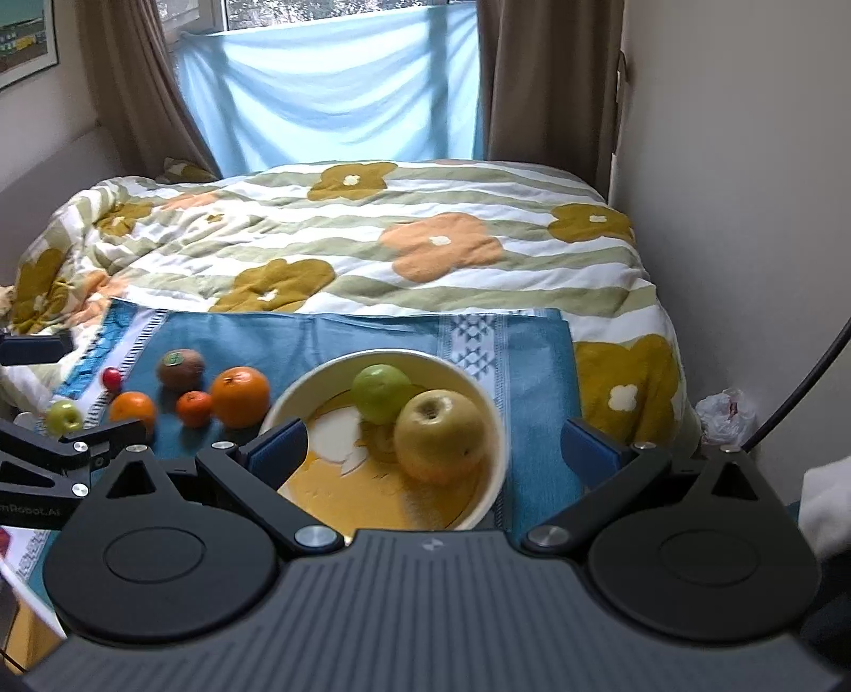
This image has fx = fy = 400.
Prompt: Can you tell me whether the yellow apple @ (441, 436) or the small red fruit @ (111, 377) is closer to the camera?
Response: The yellow apple.

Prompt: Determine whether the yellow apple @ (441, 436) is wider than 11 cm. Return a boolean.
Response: False

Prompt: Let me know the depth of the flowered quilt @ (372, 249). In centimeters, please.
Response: 91.2 cm.

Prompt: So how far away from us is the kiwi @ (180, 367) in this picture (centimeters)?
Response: 37.0 cm.

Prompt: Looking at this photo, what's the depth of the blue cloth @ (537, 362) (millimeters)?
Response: 394 mm.

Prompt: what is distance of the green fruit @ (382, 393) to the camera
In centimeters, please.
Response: 32.5 cm.

